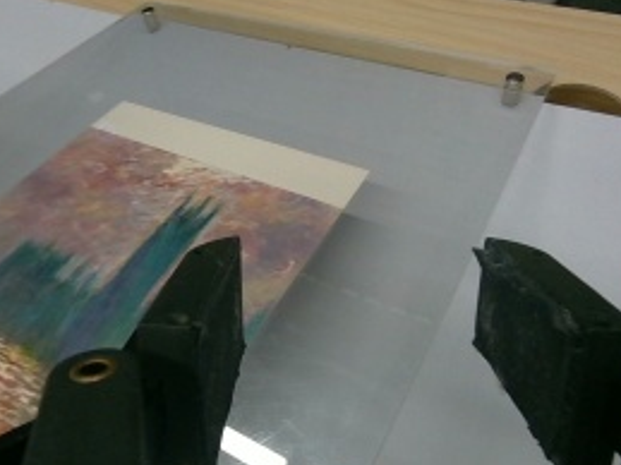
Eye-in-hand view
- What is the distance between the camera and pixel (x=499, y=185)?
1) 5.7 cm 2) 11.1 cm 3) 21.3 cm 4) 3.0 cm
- 3
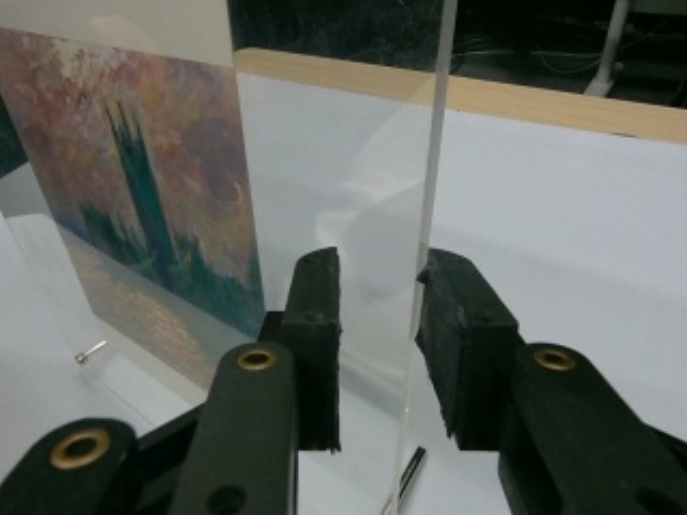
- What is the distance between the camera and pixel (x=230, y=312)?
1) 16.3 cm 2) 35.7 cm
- 1
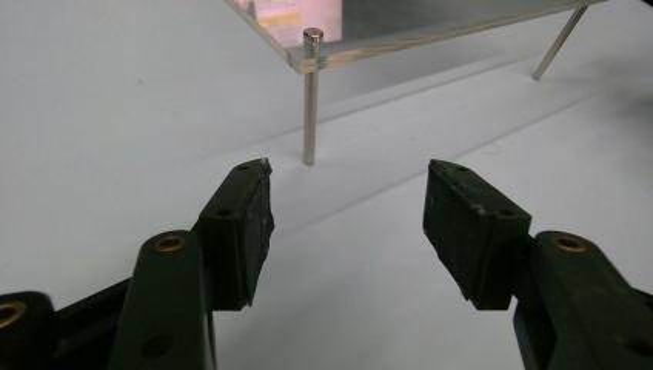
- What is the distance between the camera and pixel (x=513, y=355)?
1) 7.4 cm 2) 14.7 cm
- 2
